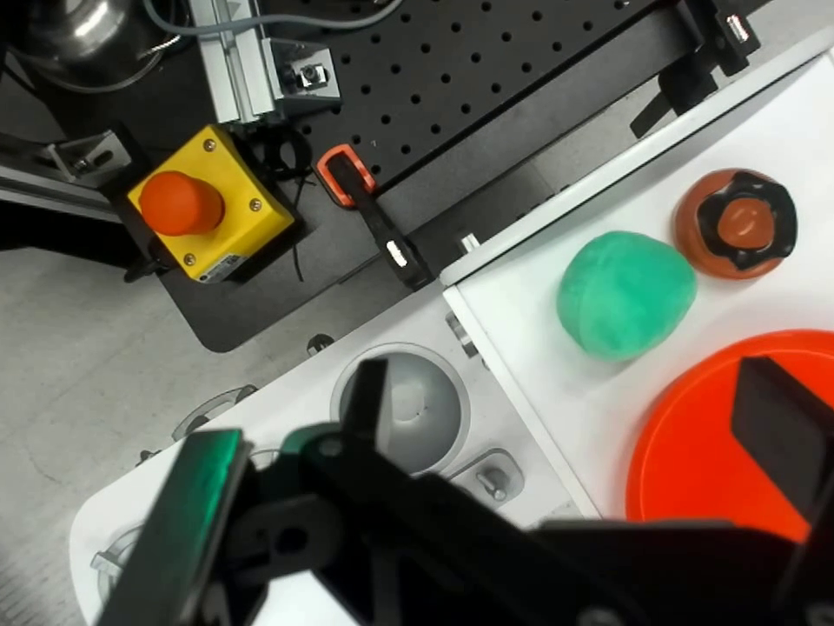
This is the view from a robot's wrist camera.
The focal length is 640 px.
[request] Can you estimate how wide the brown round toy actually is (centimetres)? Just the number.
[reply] 6.1
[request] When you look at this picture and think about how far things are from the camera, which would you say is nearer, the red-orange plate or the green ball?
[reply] green ball
